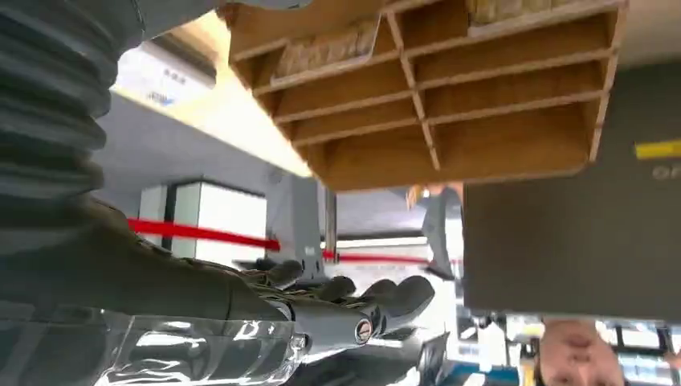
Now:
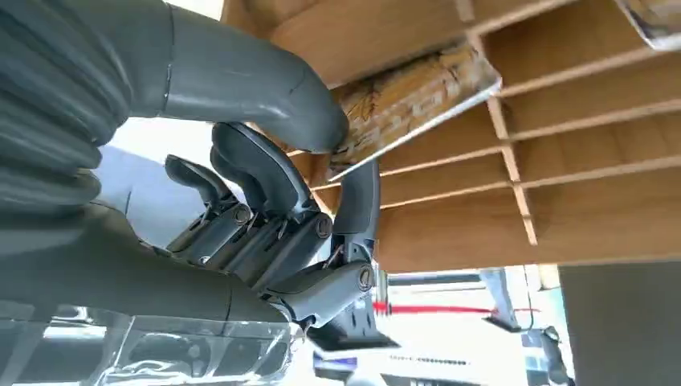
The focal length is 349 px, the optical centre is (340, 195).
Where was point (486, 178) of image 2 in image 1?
[402, 117]
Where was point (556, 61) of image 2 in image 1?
[443, 33]
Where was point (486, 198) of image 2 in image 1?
[408, 134]
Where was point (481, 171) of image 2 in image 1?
[399, 112]
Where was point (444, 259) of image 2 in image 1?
[375, 180]
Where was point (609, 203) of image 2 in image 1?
[490, 138]
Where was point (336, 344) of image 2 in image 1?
hidden
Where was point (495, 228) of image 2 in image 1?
[412, 157]
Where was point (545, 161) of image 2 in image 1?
[442, 104]
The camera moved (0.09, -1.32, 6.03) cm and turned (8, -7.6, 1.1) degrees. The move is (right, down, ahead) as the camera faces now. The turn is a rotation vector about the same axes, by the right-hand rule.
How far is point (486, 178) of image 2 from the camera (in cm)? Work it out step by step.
Same point in image 1: (402, 117)
Lens distortion: small
With the camera's turn undone = (402, 117) rotated by (-8, 7.6, -1.1) degrees = (448, 164)
Disparity in x = 448 - 486 = -38 px
Pixels from centre = 448 - 340 = 108 px
Depth = (focal length × move right - pixels from centre × move ahead) / disparity = (349 × 0.09 - 108 × 6.03) / (-38) = (31.41 - 651.24) / (-38) = -619.83 / (-38) = 16.3 cm
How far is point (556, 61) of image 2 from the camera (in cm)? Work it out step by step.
Same point in image 1: (443, 33)
Lens distortion: small
With the camera's turn undone = (443, 33) rotated by (-8, 7.6, -1.1) degrees = (486, 81)
Disparity in x = 486 - 556 = -70 px
Pixels from centre = 486 - 340 = 146 px
Depth = (focal length × move right - pixels from centre × move ahead) / disparity = (349 × 0.09 - 146 × 6.03) / (-70) = (31.41 - 880.38) / (-70) = -848.97 / (-70) = 12.1 cm
